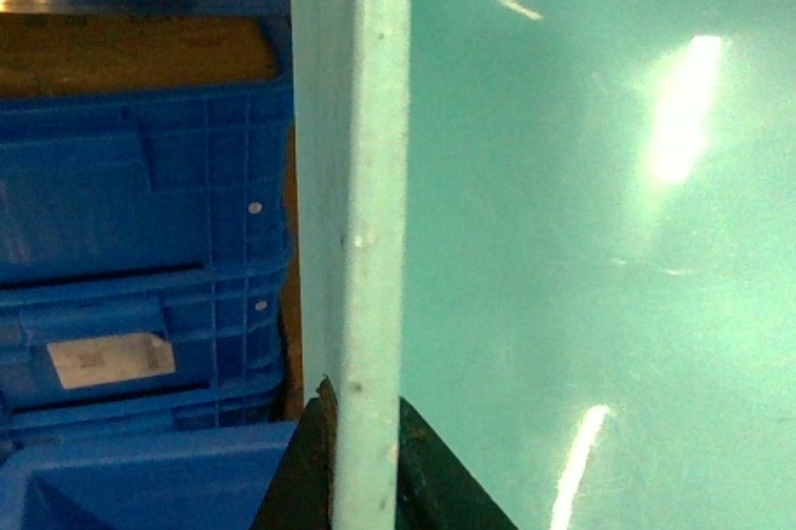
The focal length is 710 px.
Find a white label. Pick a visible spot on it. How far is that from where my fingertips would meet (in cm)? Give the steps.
Where the fingertips would meet: at (367, 425), depth: about 10.0 cm
White label: at (108, 357), depth: about 56.2 cm
Forward = object depth - fingertip depth = 56.2 - 10.0 = 46.2 cm
Right of the fingertips: about -16.6 cm
Down from the fingertips: about 5.0 cm
Distance = sqrt(forward^2 + right^2 + down^2) = sqrt(46.2^2 + (-16.6)^2 + 5.0^2) = 49.3 cm
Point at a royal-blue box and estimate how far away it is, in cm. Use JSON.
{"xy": [132, 529], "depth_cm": 45.4}
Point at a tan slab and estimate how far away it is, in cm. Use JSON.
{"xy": [30, 58], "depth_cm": 44.4}
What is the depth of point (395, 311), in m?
0.070
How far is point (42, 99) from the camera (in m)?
0.411
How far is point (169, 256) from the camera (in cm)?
51.3
